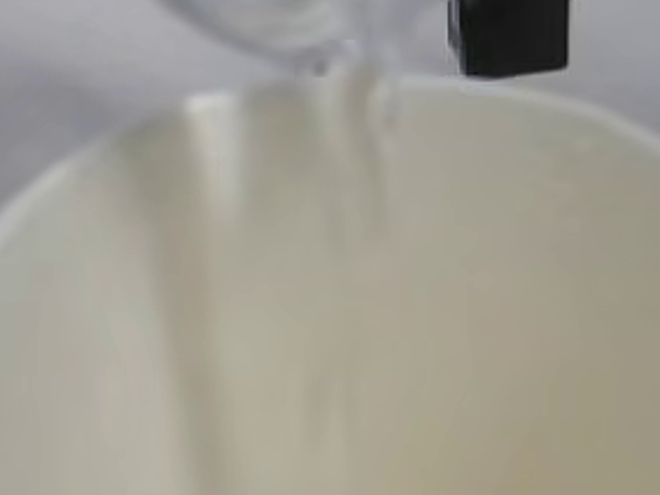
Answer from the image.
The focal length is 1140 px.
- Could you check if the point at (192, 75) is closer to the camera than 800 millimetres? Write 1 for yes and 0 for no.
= 1
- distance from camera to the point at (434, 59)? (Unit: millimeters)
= 334
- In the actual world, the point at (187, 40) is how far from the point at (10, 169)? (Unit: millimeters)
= 73
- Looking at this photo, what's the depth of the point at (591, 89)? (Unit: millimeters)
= 328
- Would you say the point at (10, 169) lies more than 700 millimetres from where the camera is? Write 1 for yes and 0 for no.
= 0
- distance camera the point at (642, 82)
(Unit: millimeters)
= 332
